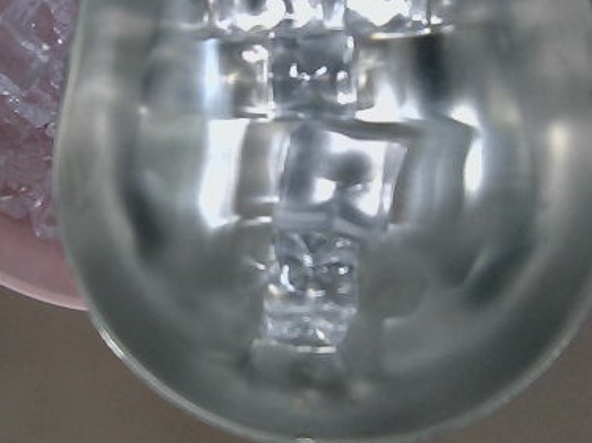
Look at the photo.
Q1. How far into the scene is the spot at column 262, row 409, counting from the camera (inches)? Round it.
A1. 5

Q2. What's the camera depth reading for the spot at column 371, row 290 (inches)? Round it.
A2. 6

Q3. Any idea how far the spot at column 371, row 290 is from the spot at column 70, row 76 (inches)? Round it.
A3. 3

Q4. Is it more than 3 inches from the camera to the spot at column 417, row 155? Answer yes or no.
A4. Yes.

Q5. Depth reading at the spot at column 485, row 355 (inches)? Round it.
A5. 5

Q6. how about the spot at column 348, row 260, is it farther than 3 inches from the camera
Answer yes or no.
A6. Yes.

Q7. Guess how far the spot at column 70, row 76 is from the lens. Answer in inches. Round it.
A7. 6

